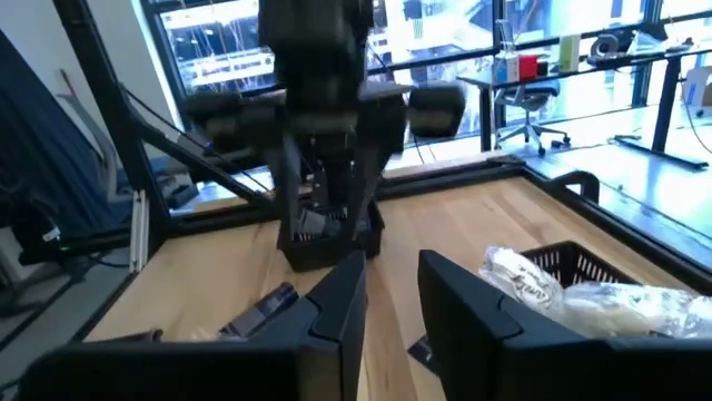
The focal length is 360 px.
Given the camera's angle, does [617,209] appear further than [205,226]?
Yes

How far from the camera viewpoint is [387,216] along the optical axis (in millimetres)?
656

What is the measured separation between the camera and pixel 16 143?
2193 millimetres

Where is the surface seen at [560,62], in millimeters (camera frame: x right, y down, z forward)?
(1218, -850, 2216)

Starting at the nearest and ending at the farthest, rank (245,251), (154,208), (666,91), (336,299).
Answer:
(336,299)
(245,251)
(154,208)
(666,91)

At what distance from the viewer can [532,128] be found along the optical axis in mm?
3343

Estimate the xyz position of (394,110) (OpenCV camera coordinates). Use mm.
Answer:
(20, -57, 231)

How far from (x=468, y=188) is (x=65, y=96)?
9.477 ft

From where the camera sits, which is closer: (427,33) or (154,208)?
(154,208)

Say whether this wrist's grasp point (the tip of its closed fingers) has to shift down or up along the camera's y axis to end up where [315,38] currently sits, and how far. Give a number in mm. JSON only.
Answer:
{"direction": "up", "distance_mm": 108}

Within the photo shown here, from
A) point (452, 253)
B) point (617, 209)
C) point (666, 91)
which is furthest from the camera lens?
point (666, 91)

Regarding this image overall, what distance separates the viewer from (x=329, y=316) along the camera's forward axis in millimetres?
65

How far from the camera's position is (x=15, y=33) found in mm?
2551

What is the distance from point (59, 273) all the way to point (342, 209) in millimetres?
2859

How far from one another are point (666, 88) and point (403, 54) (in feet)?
6.814

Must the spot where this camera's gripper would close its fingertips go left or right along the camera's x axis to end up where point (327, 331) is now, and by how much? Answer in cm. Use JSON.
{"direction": "left", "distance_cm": 1.6}

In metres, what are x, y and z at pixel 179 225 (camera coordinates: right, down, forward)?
(-0.362, 0.049, 0.709)

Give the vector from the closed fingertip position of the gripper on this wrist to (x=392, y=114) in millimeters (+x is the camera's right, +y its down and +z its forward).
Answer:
(8, -74, 123)

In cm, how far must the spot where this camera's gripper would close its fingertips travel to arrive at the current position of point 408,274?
39.1

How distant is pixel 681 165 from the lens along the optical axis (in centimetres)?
249.6

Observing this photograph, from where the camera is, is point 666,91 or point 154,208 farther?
point 666,91

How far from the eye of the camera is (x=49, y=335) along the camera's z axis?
6.127ft

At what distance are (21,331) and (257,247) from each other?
2224mm

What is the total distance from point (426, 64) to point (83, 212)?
3.112m

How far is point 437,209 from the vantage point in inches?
25.55

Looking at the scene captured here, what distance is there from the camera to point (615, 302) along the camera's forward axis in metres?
0.274

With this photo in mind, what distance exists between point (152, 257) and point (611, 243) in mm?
732
